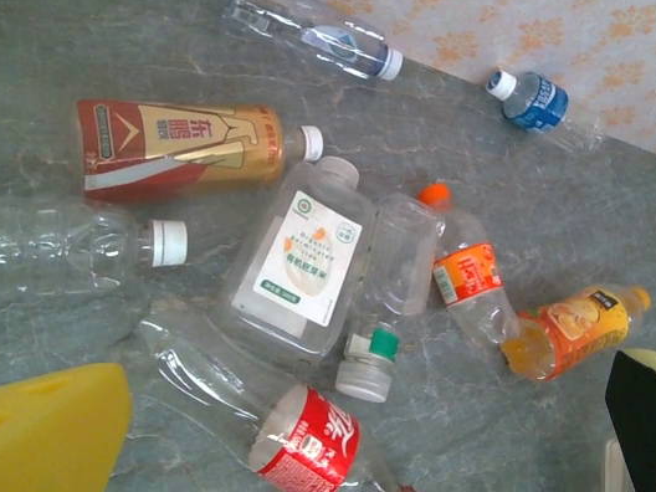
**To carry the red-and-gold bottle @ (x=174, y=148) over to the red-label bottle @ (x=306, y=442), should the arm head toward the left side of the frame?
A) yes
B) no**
B

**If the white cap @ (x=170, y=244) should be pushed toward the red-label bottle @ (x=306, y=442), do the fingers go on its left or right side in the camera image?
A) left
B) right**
A

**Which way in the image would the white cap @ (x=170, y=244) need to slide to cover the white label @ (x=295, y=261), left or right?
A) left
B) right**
B

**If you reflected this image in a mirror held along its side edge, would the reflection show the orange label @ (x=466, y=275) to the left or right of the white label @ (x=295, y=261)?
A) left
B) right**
A

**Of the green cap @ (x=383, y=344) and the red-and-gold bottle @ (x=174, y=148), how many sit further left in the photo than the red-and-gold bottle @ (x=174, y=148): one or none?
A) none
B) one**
A

